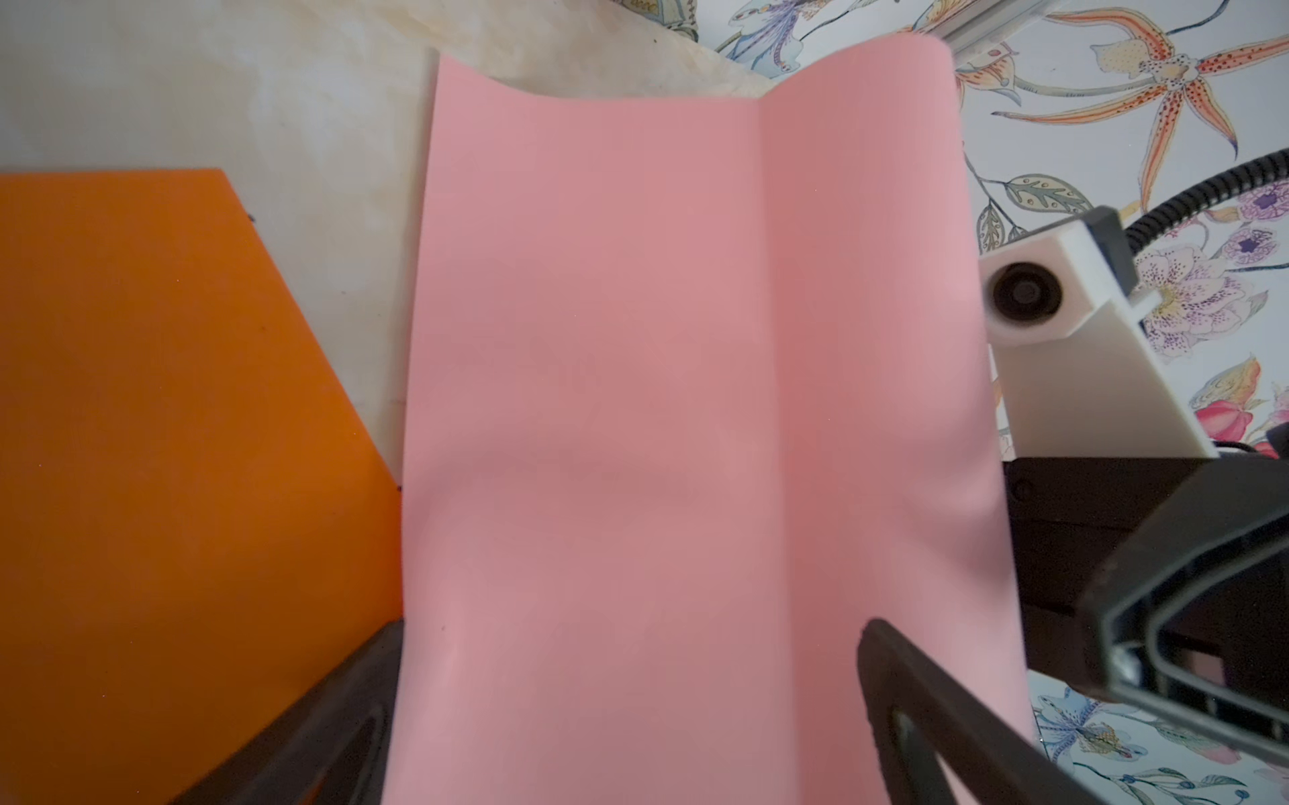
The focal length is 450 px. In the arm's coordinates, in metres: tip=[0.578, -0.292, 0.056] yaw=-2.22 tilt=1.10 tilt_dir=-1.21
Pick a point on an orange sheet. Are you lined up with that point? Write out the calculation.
Orange sheet: at (199, 493)
Where the gripper would land if it went straight down: (536, 635)
Error right in the image ≈ -0.074 m
Error up in the image ≈ 0.026 m
Image right, in the arm's axes = (cos(yaw), sin(yaw)) = (cos(-2.22), sin(-2.22)) = (-0.605, -0.797)
Image up, in the arm's axes = (-sin(yaw), cos(yaw)) = (0.797, -0.605)
Move = error right × image right + error up × image up = -0.074 × (-0.605, -0.797) + 0.026 × (0.797, -0.605) = (0.065, 0.043) m
New position = tip + move = (0.578, -0.292) + (0.065, 0.043) = (0.643, -0.249) m
Length of the move = √(0.065² + 0.043²) = 0.078 m
Lined up (within 0.02 m)? 0.078 ≥ 0.02, so no
